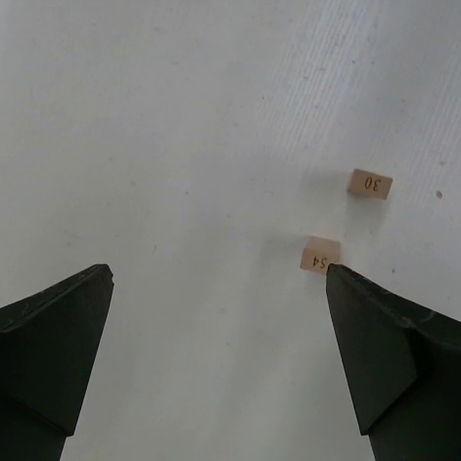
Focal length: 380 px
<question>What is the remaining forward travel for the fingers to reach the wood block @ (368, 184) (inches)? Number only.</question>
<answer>3.8</answer>
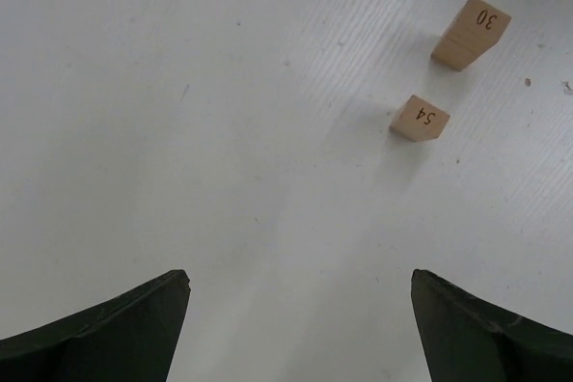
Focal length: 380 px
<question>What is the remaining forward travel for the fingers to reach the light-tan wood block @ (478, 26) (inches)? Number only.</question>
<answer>5.0</answer>
